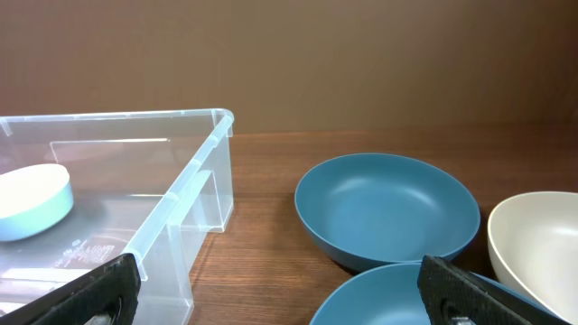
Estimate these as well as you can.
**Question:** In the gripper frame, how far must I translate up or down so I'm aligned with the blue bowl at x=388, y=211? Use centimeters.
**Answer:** For the arm to point straight at the blue bowl at x=388, y=211, its up/down shift in the end effector's frame is 14.7 cm down.

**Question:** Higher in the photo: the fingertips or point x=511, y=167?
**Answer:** Point x=511, y=167 is higher in the photo.

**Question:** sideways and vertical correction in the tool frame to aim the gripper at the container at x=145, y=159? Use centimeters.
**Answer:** To line the gripper up with the container at x=145, y=159 in its own frame, it should move 20.2 cm to the left and 9.9 cm down.

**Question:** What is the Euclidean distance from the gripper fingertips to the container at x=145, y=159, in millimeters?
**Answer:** My estimate: 379 mm.

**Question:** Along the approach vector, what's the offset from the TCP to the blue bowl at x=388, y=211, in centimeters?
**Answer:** 24.9 cm ahead.

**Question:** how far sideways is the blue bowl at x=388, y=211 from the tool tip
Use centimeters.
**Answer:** 13.2 cm to the right to line up with the blue bowl at x=388, y=211.

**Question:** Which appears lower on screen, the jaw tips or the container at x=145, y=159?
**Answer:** The jaw tips are lower in the photo.

